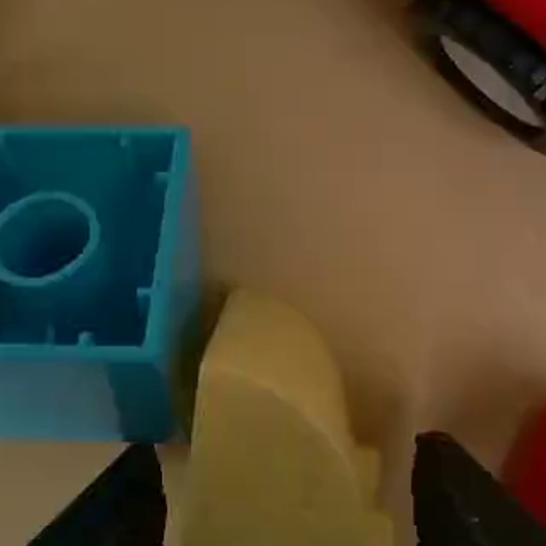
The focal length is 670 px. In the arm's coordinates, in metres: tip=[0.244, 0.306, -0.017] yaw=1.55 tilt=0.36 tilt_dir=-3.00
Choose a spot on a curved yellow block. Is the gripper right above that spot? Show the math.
Curved yellow block: at (258, 505)
Where the gripper would land: (291, 473)
Gap right in the image: about -0.003 m
Gap up in the image: about 0.006 m (as if seen from straight overhead; perspective puts the point's pixel below the landing spot)
Image right, in the arm's axes = (cos(yaw), sin(yaw)) = (cos(1.55), sin(1.55)) = (0.021, 1.000)
Image up, in the arm's axes = (-sin(yaw), cos(yaw)) = (-1.000, 0.021)
Move = gap right * image right + gap up * image up = -0.003 * (0.021, 1.000) + 0.006 * (-1.000, 0.021) = (-0.006, -0.003) m
Goal = tip + move = (0.244, 0.306) + (-0.006, -0.003) = (0.238, 0.303) m
Distance to move = sqrt((-0.006)^2 + (-0.003)^2) = 0.007 m
Lined up (within 0.02 m)? 0.007 < 0.02, so yes
